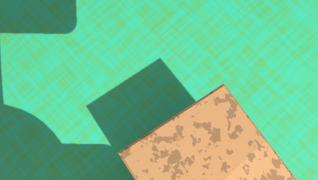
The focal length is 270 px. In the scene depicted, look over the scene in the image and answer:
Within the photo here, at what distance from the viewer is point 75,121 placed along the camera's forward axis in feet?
0.45

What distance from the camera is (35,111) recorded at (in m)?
0.14

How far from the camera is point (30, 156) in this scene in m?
0.13

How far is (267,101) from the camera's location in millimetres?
146

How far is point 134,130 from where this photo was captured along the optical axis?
0.14 metres

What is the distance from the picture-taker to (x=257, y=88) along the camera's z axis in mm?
147

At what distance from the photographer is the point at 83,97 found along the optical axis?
0.460 ft

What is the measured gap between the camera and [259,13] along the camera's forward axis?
0.16 meters

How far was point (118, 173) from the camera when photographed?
13.2cm
